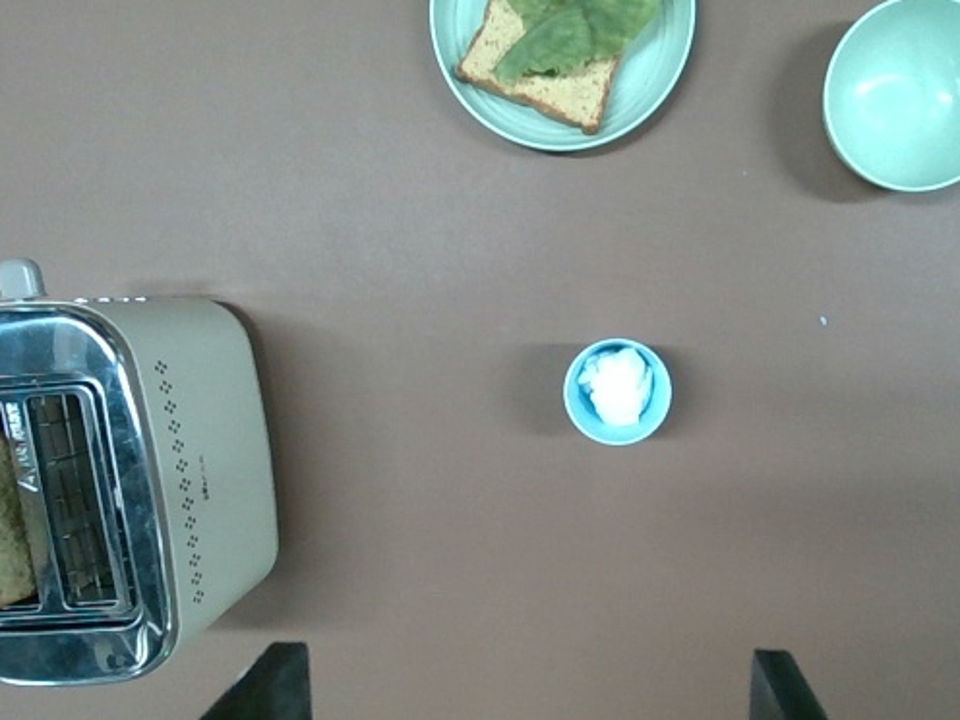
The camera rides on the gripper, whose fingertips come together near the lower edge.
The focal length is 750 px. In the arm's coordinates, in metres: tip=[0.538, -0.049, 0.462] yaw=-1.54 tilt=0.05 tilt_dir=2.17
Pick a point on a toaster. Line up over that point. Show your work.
Toaster: at (120, 484)
Going straight down, the gripper lands at: (590, 423)
Error right in the picture ~ -0.290 m
Error up in the picture ~ -0.017 m
Picture right, in the arm's axes = (cos(yaw), sin(yaw)) = (cos(-1.54), sin(-1.54)) = (0.031, -1.000)
Picture up, in the arm's axes = (-sin(yaw), cos(yaw)) = (1.000, 0.031)
Move = error right * picture right + error up * picture up = -0.290 * (0.031, -1.000) + (-0.017) * (1.000, 0.031) = (-0.026, 0.289) m
Target = tip + move = (0.538, -0.049) + (-0.026, 0.289) = (0.512, 0.240) m
Distance to move = sqrt((-0.026)**2 + 0.289**2) = 0.290 m
Already lined up (within 0.02 m)? 0.290 >= 0.02, so no
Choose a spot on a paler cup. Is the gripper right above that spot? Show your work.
Paler cup: at (618, 390)
Going straight down, the gripper lands at: (590, 423)
Error right in the picture ~ 0.023 m
Error up in the picture ~ 0.025 m
Picture right, in the arm's axes = (cos(yaw), sin(yaw)) = (cos(-1.54), sin(-1.54)) = (0.031, -1.000)
Picture up, in the arm's axes = (-sin(yaw), cos(yaw)) = (1.000, 0.031)
Move = error right * picture right + error up * picture up = 0.023 * (0.031, -1.000) + 0.025 * (1.000, 0.031) = (0.026, -0.022) m
Target = tip + move = (0.538, -0.049) + (0.026, -0.022) = (0.564, -0.071) m
Distance to move = sqrt(0.026**2 + (-0.022)**2) = 0.034 m
Lined up (within 0.02 m)? 0.034 >= 0.02, so no
